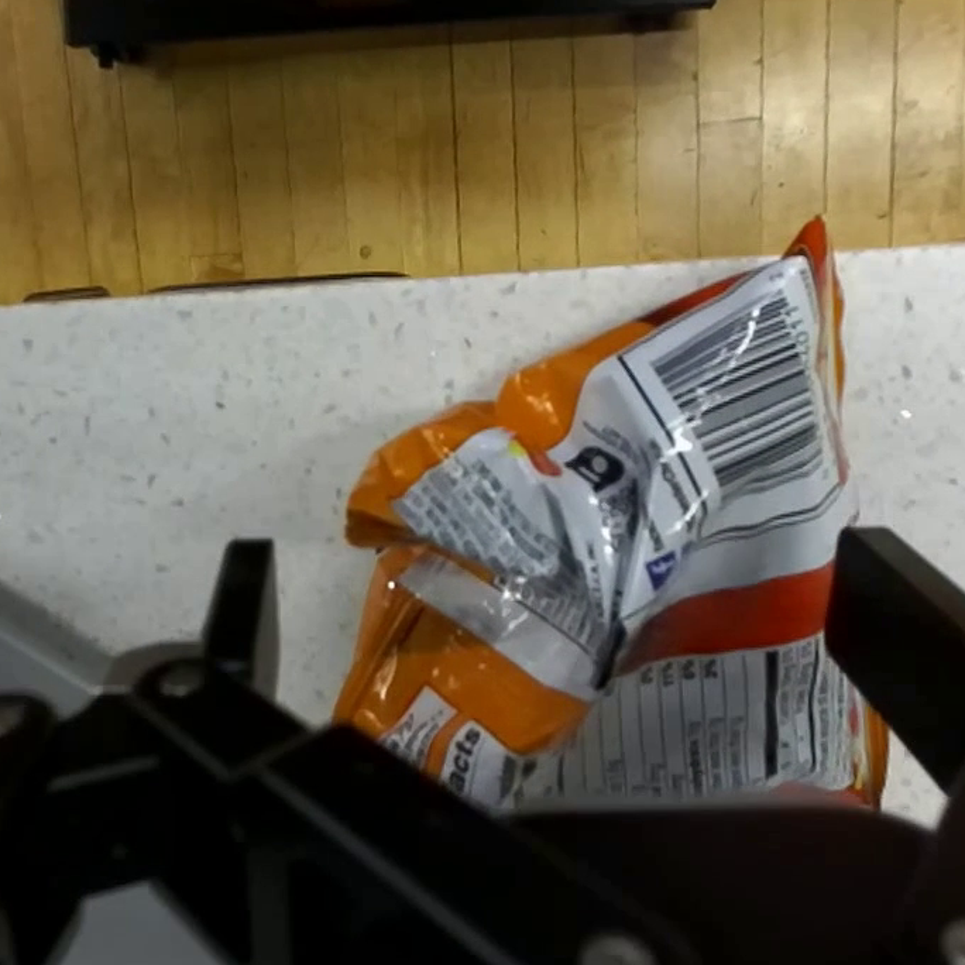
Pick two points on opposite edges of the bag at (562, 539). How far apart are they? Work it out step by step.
Real size ~ 8.8 cm
Edge pixels: (380, 557), (845, 512)
Apparent size = sqrt((845 - 380)**2 + (557 - 512)**2) = 467 px
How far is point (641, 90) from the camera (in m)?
0.998
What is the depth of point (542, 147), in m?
1.024
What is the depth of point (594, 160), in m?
1.017
